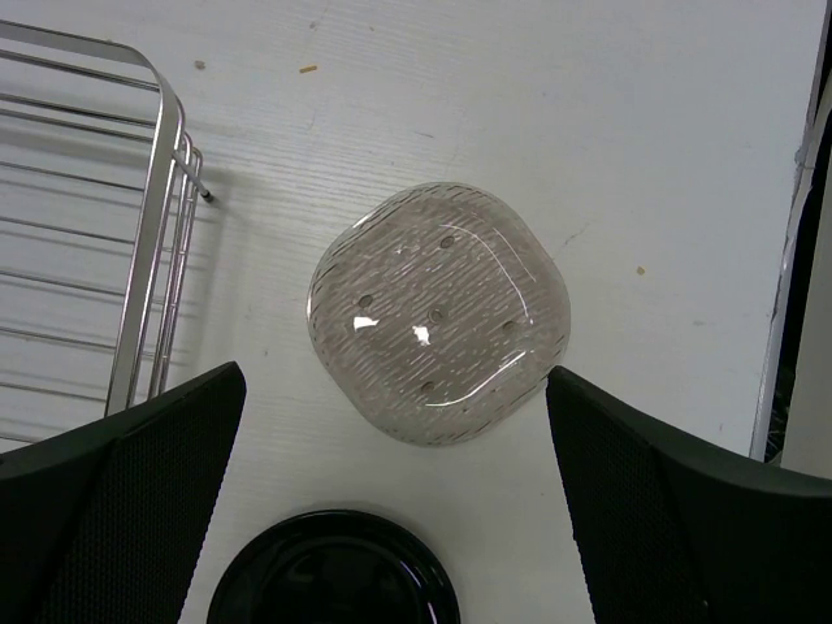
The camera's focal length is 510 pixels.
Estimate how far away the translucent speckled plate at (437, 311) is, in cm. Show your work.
True size ~ 15.4 cm
Edges: (340, 388), (537, 240)
Apparent size = sqrt((537 - 340)**2 + (388 - 240)**2) = 246 px
Depth = focal length * true size / apparent size = 510 * 15.4 / 246 = 31.9 cm
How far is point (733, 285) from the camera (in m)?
0.330
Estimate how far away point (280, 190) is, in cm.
31.4
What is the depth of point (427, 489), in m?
0.320
